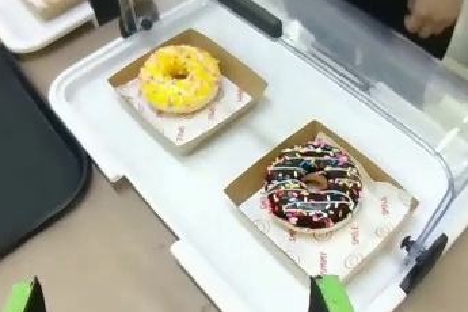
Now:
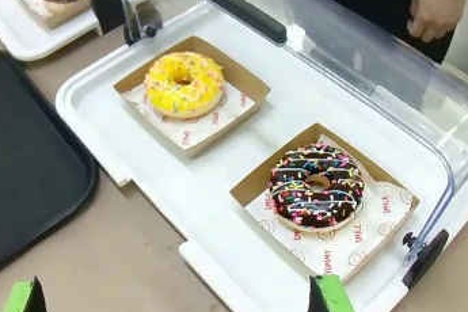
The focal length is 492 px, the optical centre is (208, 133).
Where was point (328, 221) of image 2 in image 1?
[325, 222]
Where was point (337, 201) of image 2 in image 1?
[333, 202]
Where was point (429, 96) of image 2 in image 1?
[429, 94]
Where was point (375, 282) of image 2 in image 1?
[372, 286]
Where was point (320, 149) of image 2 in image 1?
[318, 148]
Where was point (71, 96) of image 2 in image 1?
[65, 90]
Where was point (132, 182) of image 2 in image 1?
[124, 178]
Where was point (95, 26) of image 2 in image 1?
[91, 18]
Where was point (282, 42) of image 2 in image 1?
[277, 37]
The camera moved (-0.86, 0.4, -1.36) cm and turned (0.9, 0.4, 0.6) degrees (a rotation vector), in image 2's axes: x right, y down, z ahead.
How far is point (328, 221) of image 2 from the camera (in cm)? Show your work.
Match in image 1: (325, 222)
Lens distortion: small
Without the rotation = (325, 222) rotated by (-0.9, -0.4, -0.6) degrees = (323, 229)
Disparity in y = 229 - 221 = 8 px, too small to triangulate
Depth by eye ≈ 44.5 cm
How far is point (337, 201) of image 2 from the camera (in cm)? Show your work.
Match in image 1: (333, 202)
Lens distortion: small
Without the rotation = (333, 202) rotated by (-0.9, -0.4, -0.6) degrees = (330, 208)
Disparity in x = 330 - 337 = -7 px, too small to triangulate
Depth by eye ≈ 44.8 cm
